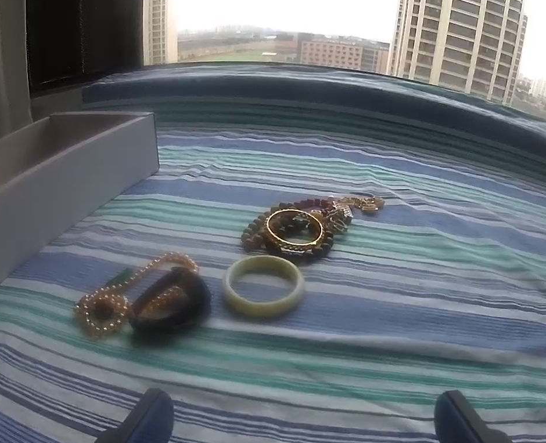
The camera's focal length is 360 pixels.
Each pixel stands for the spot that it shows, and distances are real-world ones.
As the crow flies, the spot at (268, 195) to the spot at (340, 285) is 201 millimetres.
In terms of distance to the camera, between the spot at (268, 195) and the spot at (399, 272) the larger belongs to the spot at (268, 195).
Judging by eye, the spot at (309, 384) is 226 millimetres from the camera.
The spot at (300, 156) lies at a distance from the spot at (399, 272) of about 332 millimetres.
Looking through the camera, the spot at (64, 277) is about 324 millimetres away.
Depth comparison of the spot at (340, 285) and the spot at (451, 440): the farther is the spot at (340, 285).
